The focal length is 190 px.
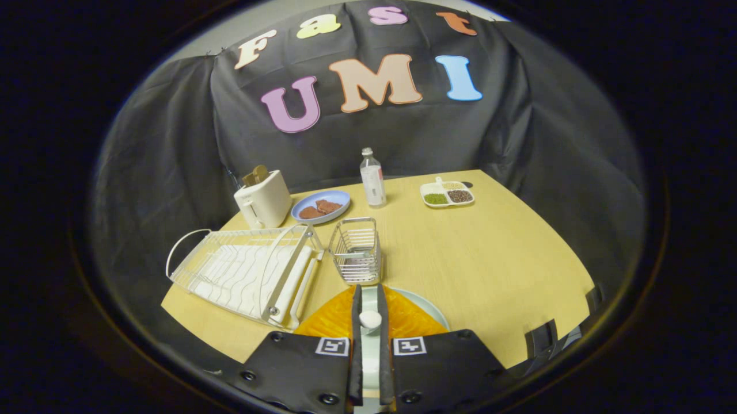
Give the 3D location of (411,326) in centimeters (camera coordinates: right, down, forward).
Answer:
(2.1, 6.8, 8.2)

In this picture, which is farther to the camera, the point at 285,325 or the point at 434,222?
the point at 434,222

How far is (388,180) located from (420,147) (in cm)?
24.4

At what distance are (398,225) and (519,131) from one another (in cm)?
85.1

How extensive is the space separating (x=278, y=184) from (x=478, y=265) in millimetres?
694

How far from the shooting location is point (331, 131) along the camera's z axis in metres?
0.791

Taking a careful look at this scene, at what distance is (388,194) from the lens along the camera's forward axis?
65.9cm

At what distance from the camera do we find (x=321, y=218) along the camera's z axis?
0.546m

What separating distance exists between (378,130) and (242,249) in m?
0.762

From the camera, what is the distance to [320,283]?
354mm

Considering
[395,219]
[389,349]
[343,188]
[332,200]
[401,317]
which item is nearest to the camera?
[389,349]

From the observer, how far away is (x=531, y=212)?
1.312 ft

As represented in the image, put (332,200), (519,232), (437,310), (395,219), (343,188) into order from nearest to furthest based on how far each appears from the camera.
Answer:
(437,310), (519,232), (395,219), (332,200), (343,188)

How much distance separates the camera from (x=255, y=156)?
2.877 feet

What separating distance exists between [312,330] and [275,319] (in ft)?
0.894

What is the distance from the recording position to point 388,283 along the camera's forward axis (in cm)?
33.3

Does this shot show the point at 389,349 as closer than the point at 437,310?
Yes

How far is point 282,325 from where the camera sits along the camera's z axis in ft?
0.811

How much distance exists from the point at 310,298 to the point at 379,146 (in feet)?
2.460

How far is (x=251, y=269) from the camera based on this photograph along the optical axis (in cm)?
38.7

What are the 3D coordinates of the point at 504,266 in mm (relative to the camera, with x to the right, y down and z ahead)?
(260, 117, 291)

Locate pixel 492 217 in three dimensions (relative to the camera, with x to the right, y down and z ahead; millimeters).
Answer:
(321, 8, 430)

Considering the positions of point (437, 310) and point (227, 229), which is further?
point (227, 229)
